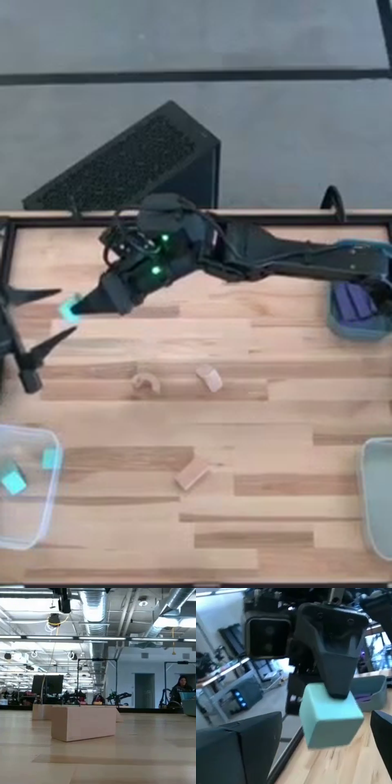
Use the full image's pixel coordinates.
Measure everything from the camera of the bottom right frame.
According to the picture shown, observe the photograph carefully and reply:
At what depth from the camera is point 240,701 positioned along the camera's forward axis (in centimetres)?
355.4

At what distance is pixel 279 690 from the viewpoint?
3.917m

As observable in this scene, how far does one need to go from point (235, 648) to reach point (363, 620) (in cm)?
430.9

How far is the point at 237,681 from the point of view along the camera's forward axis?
142.85 inches

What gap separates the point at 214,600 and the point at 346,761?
5023mm

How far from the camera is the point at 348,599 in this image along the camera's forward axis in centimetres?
15.3

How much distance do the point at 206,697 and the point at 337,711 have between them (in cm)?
356.6

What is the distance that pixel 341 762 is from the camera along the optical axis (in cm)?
48.7

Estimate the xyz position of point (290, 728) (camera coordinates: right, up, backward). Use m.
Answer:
(-0.044, -0.562, -2.386)

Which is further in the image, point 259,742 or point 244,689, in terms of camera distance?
point 244,689

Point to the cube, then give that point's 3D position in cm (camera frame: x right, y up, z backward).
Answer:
[330,717], at (2.2, -1.9, -10.8)

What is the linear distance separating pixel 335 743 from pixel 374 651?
2.975 m

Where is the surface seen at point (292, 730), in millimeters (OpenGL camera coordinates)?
(-14, -570, -2324)

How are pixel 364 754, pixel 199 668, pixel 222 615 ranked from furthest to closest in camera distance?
pixel 222 615, pixel 199 668, pixel 364 754

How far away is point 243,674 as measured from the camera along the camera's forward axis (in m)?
3.945

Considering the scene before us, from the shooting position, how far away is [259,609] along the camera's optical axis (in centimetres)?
17.7

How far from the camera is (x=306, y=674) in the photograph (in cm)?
17.9

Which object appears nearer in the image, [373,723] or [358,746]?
[373,723]
